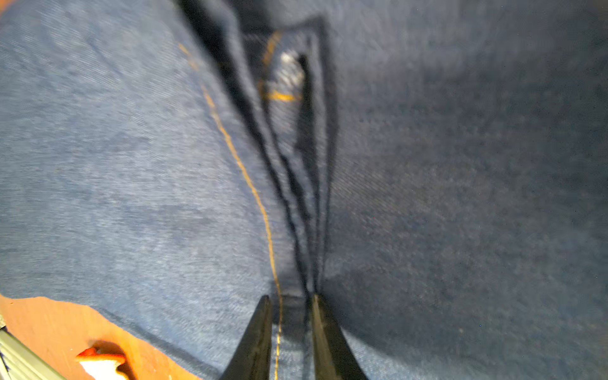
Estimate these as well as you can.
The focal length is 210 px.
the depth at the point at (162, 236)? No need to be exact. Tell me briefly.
Maybe 11 cm.
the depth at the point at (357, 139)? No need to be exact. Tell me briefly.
Maybe 7 cm.
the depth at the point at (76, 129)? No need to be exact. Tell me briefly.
Maybe 11 cm.
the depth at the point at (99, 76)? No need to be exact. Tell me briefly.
Maybe 9 cm.
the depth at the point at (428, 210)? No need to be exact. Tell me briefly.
Maybe 7 cm.
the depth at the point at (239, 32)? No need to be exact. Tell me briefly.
Maybe 7 cm.
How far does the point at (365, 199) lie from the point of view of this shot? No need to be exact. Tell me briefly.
Around 7 cm.
